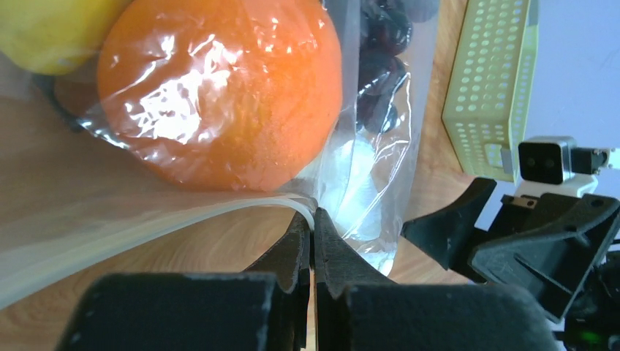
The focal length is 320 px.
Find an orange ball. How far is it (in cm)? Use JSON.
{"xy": [220, 69], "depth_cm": 11.0}
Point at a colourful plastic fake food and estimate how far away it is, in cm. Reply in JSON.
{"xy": [53, 31], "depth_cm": 9.3}
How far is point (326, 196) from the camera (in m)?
0.182
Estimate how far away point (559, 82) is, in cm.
67.6
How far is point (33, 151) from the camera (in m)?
0.097
